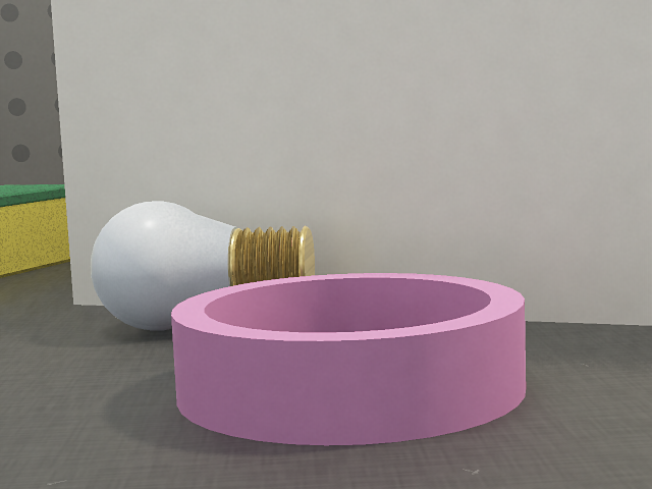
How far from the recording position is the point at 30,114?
0.988 m

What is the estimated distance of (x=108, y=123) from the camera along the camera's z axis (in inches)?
15.76

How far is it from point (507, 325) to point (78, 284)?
0.225m

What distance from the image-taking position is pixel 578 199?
0.338m

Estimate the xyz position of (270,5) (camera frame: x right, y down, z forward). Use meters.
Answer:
(-0.020, -0.087, 0.369)

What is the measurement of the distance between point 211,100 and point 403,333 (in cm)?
18.1

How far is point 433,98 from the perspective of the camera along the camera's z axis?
35.1 centimetres

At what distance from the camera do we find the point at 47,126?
0.991 meters

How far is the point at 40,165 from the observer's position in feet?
3.265

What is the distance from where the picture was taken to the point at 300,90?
369mm

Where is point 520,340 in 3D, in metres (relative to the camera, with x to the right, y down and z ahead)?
(0.048, 0.024, 0.253)

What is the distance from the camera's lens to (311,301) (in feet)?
1.008

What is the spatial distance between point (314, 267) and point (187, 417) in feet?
0.389

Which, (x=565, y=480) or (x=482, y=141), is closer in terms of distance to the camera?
(x=565, y=480)

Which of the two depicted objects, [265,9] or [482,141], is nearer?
[482,141]

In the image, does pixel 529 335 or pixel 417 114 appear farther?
pixel 417 114

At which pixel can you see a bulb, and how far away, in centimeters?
[185,260], 33.9 centimeters

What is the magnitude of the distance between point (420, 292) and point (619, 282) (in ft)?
0.256
